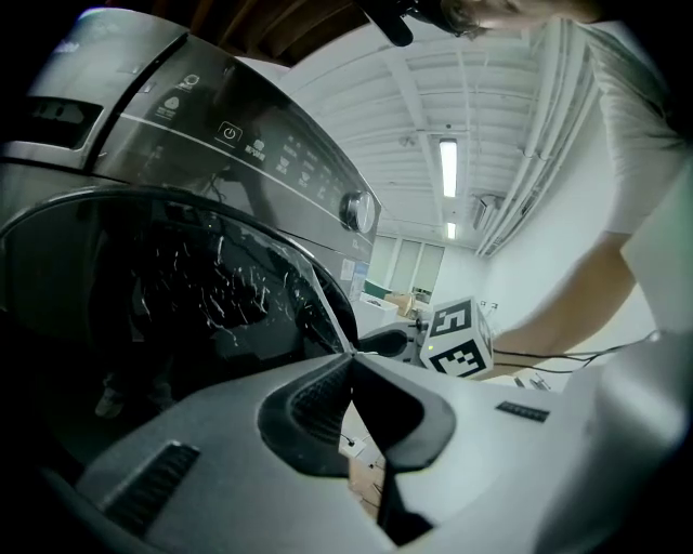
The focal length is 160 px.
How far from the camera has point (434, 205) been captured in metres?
3.203

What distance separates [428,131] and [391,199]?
7.859 ft

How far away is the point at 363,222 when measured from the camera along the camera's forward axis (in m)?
0.243

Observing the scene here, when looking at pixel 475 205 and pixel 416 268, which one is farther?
pixel 416 268

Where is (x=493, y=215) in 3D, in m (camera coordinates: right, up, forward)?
(2.645, 1.086, 2.313)

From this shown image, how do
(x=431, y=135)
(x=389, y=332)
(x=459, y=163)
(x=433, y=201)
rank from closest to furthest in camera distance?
(x=389, y=332) < (x=431, y=135) < (x=459, y=163) < (x=433, y=201)

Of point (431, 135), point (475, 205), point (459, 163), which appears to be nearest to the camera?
point (431, 135)

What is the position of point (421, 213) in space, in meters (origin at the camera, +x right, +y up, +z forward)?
(1.863, 1.567, 3.818)

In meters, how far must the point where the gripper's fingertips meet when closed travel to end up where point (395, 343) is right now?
0.167

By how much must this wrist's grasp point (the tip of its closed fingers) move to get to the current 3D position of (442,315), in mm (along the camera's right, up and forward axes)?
(113, 1, 80)

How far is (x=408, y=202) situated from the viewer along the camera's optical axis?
139.70 inches

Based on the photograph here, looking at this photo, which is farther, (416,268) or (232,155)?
(416,268)

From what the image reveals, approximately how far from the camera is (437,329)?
174 millimetres

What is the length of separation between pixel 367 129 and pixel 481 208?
7.683ft

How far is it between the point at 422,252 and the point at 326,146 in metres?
5.564

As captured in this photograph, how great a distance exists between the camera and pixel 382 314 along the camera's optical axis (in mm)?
2184

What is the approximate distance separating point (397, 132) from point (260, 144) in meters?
2.523

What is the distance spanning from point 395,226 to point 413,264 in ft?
4.537

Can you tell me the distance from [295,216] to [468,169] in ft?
9.276

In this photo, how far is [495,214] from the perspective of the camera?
2.243 metres

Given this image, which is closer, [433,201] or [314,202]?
[314,202]

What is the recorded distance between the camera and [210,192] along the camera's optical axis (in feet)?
0.292

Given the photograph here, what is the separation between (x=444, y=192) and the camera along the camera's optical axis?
2.177m

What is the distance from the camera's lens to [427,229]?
4504mm

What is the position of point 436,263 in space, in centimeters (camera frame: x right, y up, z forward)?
(283.1, 37.2, 486.0)

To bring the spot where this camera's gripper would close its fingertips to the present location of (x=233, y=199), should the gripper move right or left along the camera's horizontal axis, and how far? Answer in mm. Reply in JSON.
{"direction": "left", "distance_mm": 97}

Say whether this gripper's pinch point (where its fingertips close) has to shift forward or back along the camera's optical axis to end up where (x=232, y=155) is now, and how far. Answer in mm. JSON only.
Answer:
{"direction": "back", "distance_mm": 19}
